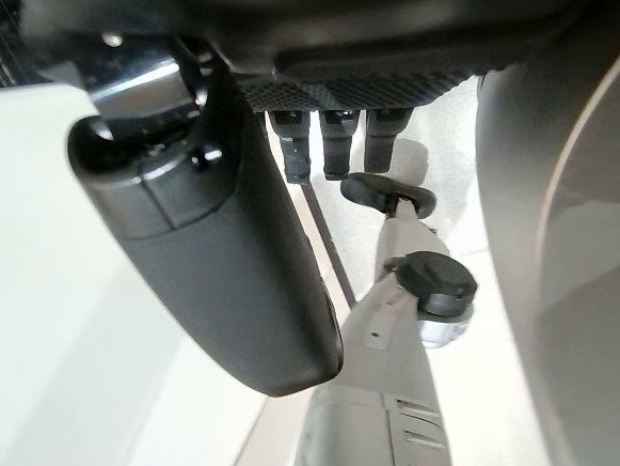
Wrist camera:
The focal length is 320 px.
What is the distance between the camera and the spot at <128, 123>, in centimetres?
5.1
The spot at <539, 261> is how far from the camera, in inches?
4.2
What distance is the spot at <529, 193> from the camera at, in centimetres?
9.9
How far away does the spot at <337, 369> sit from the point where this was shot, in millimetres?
99
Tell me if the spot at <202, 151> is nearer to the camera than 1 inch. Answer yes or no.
No
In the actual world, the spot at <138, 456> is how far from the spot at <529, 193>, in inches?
14.9
